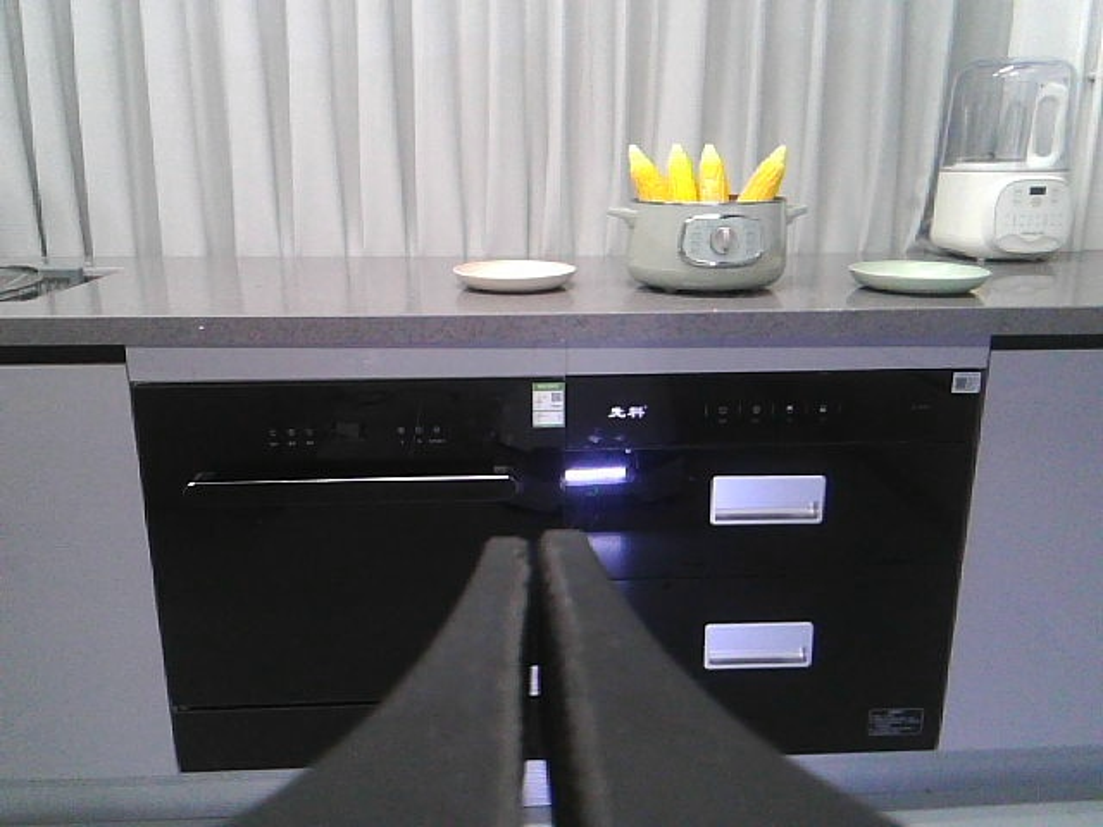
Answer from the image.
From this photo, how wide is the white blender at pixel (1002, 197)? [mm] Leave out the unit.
229
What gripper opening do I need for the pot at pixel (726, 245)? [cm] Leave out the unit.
12
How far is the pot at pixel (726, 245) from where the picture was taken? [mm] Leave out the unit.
1197
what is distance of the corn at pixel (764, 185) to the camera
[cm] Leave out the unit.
130
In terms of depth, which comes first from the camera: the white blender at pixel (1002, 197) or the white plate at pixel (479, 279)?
white plate
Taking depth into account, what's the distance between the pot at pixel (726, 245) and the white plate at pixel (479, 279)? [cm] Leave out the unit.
36
